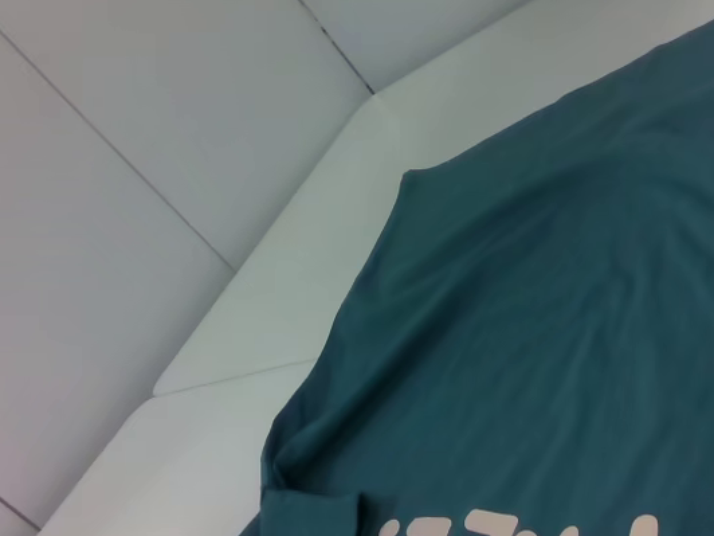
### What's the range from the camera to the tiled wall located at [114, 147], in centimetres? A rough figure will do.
~98cm.

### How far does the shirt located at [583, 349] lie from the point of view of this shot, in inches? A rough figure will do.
~17in.

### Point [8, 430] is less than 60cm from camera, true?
No.

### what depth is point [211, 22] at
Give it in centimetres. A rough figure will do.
~109cm.

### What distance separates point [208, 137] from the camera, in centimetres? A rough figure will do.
~107cm.

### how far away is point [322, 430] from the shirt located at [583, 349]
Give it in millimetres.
~183mm.

